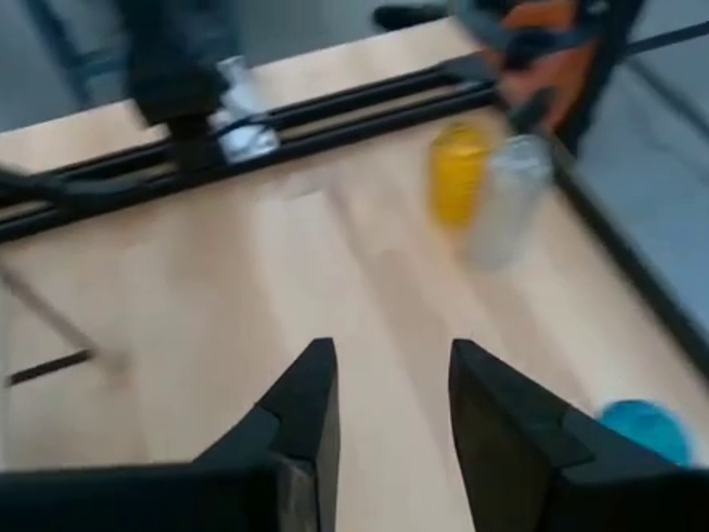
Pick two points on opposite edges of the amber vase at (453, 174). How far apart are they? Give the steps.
Real size: about 11.0 cm
Opposite edges: (441, 225), (466, 122)
Size in pixels = sqrt((466 - 441)^2 + (225 - 122)^2) = 106 px
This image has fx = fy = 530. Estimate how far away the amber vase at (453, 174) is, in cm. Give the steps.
Distance = focal length * real size / size in pixels = 530 * 11.0 / 106 = 55.0 cm
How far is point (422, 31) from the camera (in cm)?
74.6
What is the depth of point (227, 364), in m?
0.491
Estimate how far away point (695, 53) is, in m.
1.991
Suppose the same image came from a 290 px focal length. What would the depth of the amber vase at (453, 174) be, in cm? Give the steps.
Distance = focal length * real size / size in pixels = 290 * 11.0 / 106 = 30.1 cm
